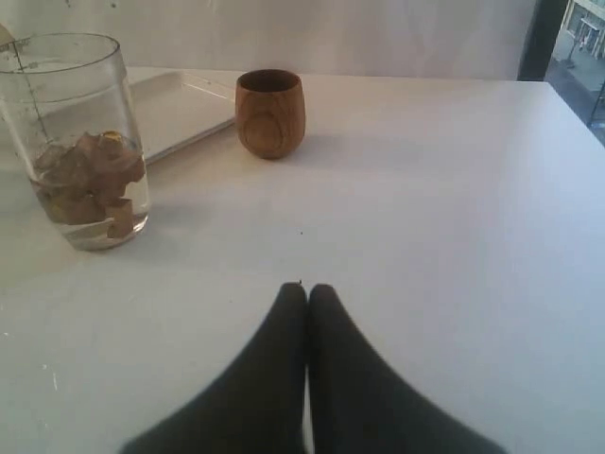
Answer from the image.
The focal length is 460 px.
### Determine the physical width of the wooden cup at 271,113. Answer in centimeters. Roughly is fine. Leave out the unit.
7

